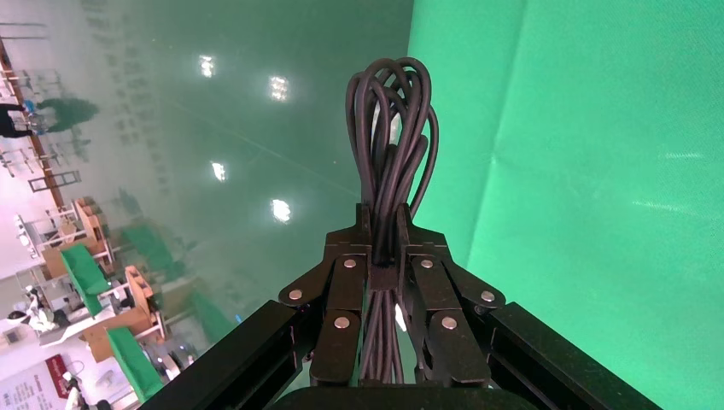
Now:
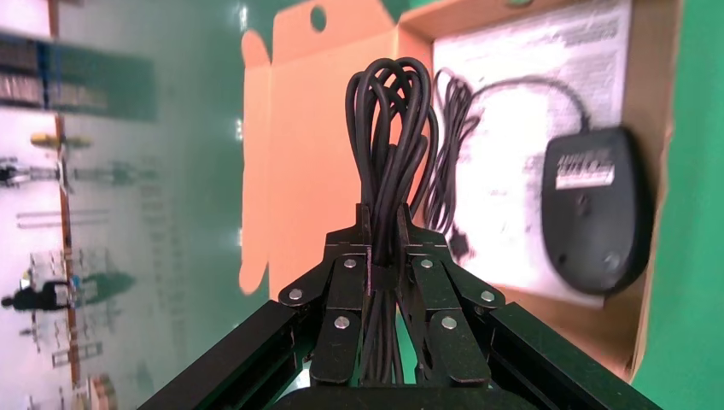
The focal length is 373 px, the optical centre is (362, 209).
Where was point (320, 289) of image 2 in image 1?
on the gripper
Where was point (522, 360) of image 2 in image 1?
on the gripper
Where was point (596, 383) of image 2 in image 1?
on the gripper
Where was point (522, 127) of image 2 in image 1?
out of view
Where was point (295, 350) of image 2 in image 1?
on the gripper
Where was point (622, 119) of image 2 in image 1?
out of view
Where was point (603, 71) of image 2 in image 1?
out of view
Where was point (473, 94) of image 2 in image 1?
out of view
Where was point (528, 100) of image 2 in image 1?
out of view
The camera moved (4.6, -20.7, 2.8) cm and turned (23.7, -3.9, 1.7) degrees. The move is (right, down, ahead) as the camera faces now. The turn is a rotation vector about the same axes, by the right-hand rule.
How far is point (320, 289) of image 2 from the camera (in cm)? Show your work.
Match in image 1: it moves with the camera, so can't triangulate
Depth by eye ≈ 11.2 cm
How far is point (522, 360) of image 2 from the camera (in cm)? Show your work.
Match in image 1: it moves with the camera, so can't triangulate
Depth by eye ≈ 9.3 cm
